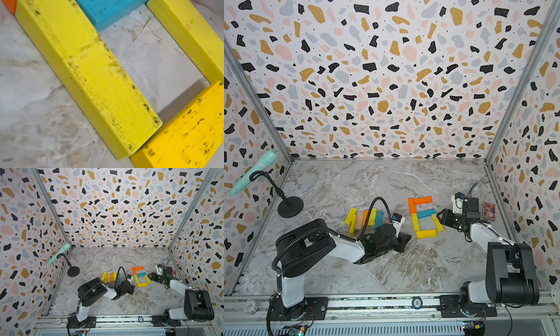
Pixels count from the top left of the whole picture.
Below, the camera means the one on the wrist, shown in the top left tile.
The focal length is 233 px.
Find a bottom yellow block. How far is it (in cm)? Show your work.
Position in the image: (187, 140)
Endpoints: (170, 120), (208, 161)
Size in pixels = sqrt((208 - 170)^2 + (161 - 120)^2) = 56 px
Actual size: about 3.1 cm
Distance from the camera = focal length * actual size / size in pixels = 233 * 3.1 / 56 = 12.9 cm
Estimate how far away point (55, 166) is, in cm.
10.5
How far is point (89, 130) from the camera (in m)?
0.12
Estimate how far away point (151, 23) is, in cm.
17.6
